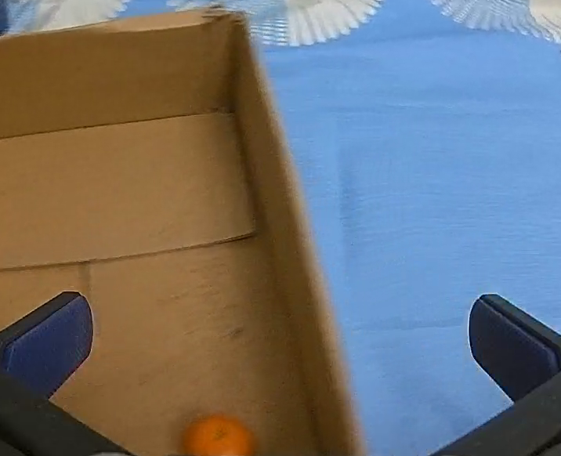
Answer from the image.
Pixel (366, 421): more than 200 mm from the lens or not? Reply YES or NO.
YES
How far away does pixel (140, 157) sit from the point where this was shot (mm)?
About 456 mm
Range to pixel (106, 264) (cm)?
About 40.3 cm
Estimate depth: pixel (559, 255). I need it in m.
About 0.442 m
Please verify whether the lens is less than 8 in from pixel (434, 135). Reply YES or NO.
NO
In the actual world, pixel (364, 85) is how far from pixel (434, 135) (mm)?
About 85 mm
